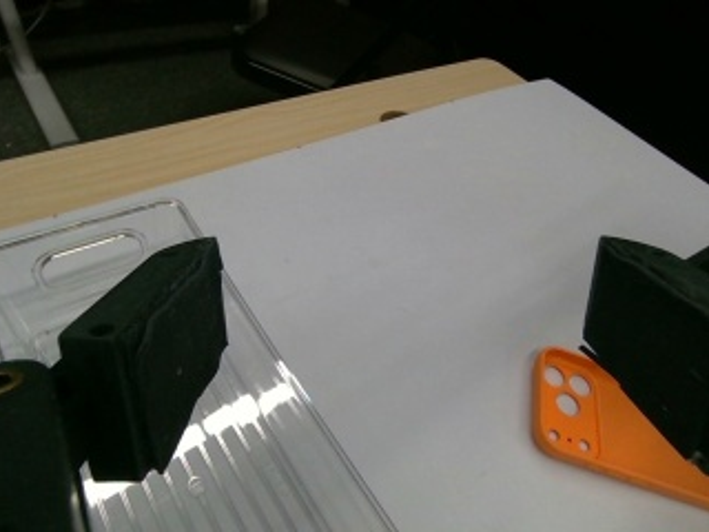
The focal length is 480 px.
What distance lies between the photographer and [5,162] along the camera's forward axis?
38.7 centimetres

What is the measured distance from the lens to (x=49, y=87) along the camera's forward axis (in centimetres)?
137.5

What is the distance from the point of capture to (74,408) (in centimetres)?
6.9

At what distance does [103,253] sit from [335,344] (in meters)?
0.165

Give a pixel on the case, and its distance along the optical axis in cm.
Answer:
(617, 437), 29.8 cm

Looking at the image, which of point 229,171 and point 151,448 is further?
point 229,171

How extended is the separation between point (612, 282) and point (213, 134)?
428 millimetres

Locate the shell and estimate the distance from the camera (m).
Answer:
[656,455], 0.295 m

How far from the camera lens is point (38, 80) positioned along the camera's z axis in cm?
138.3

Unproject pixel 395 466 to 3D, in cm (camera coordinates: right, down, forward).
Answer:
(2.3, 11.2, 26.7)

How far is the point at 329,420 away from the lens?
0.912 ft

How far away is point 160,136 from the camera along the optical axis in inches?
17.39

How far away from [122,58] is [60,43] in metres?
0.195

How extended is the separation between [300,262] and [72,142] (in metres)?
1.182

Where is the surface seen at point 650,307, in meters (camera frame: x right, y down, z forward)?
(0.052, 0.007, 0.081)

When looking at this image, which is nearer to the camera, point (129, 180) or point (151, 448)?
point (151, 448)

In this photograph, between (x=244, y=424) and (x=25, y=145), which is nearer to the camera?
(x=244, y=424)

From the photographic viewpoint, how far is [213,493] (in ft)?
0.796

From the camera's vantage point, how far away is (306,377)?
292 mm
